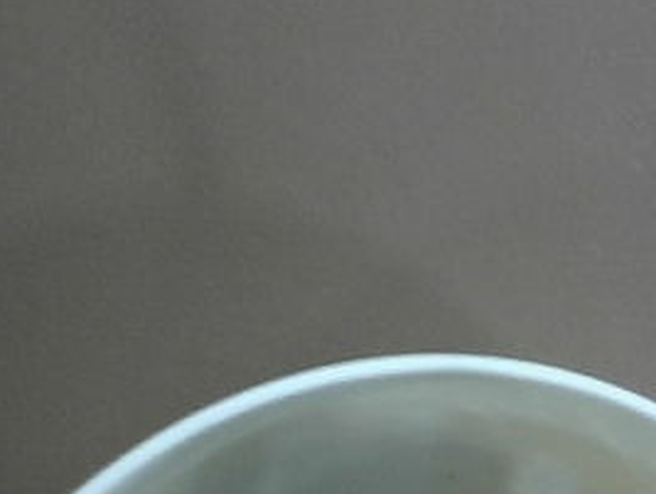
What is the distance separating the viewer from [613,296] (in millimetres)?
181

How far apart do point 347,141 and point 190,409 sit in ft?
0.15

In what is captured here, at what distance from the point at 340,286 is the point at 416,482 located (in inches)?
1.25

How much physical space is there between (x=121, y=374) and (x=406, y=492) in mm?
47

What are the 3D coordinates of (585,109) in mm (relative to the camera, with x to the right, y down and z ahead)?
(41, -22, 180)

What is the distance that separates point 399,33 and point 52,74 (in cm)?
5.3

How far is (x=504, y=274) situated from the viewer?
0.18 meters

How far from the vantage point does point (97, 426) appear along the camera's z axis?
0.18m

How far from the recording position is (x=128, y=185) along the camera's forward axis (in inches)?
6.86

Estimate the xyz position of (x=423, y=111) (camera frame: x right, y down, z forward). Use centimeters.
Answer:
(1.5, -2.1, 17.8)

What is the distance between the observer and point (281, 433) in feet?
0.57

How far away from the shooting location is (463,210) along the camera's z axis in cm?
17.9

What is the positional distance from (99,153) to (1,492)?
0.05 meters

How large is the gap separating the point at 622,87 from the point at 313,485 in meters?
0.08

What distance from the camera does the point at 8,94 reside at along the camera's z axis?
17.2 cm

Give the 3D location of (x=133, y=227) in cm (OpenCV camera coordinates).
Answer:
(-2.9, -0.3, 17.5)

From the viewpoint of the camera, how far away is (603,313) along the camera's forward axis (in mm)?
181

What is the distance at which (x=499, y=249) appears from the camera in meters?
0.18
